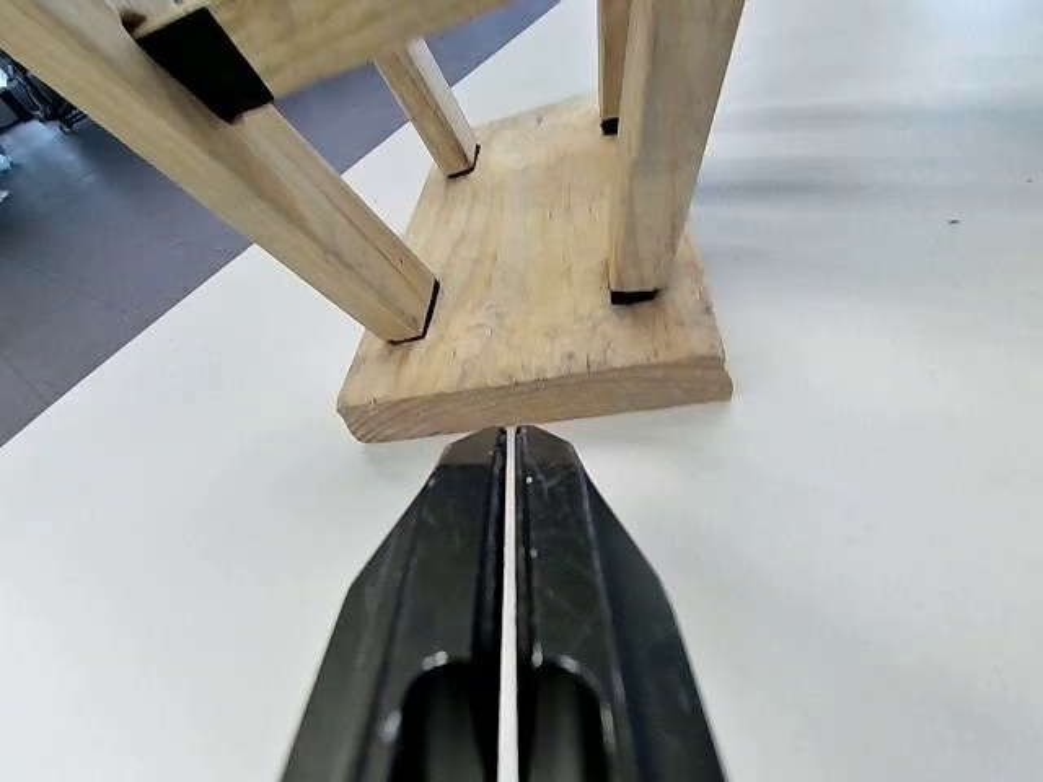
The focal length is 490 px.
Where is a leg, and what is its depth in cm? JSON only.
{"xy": [411, 72], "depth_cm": 24.7}
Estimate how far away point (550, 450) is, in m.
0.08
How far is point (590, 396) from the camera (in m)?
0.17
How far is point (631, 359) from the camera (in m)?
0.16
